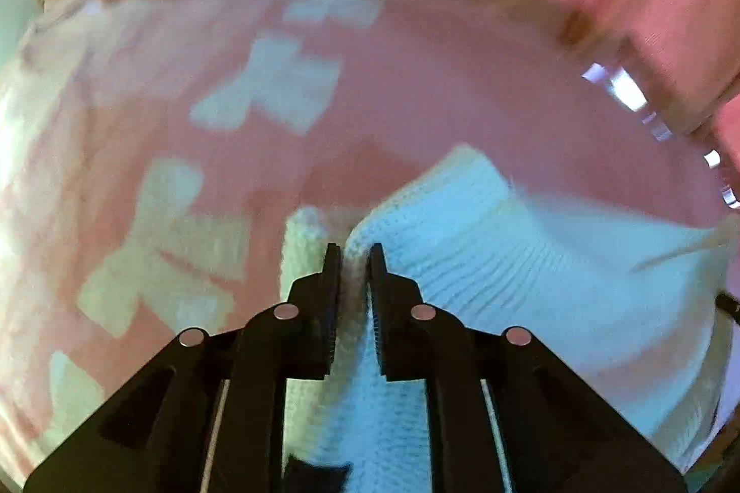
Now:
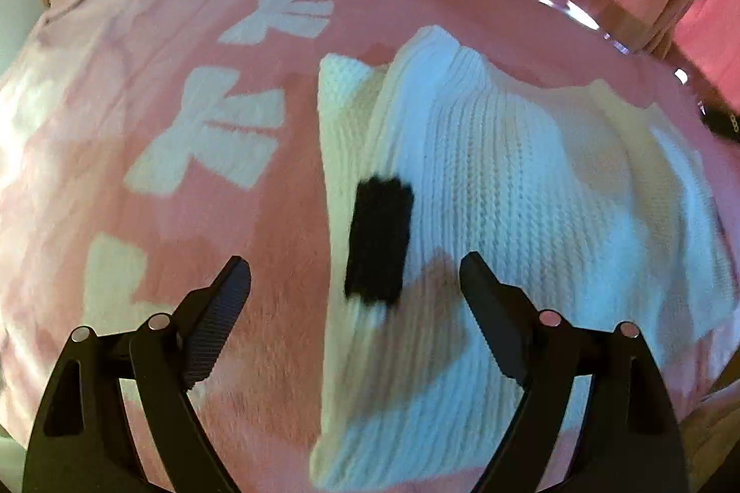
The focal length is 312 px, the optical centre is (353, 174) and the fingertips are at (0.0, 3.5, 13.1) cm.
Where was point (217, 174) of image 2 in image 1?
[165, 327]
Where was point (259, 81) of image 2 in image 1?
[225, 198]
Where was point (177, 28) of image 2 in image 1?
[149, 83]
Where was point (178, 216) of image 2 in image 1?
[128, 363]
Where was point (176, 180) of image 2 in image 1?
[124, 322]
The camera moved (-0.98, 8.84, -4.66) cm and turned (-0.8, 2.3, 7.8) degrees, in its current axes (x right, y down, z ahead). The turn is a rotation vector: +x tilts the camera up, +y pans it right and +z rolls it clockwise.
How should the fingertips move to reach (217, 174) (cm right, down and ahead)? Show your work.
Same point in image 1: (165, 327)
Lens distortion: too large to triangulate
Estimated depth ≈ 16.8 cm
Right of the camera ≈ -7.8 cm
Down from the camera ≈ 0.0 cm
Offset = (right, down, depth) - fingertips = (-7.8, 0.0, 16.8) - (0.0, 3.5, 13.1) = (-7.8, -3.5, 3.7) cm
Would closing now pinch that exact spot? no
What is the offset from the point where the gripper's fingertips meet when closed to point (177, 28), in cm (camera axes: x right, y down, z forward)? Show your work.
Same point in image 1: (149, 83)
Lens distortion: too large to triangulate
Estimated depth ≈ 23.6 cm
Right of the camera ≈ -16.6 cm
Down from the camera ≈ -13.8 cm
Offset = (right, down, depth) - fingertips = (-16.6, -13.8, 23.6) - (0.0, 3.5, 13.1) = (-16.6, -17.3, 10.5) cm
Would closing now pinch that exact spot? no
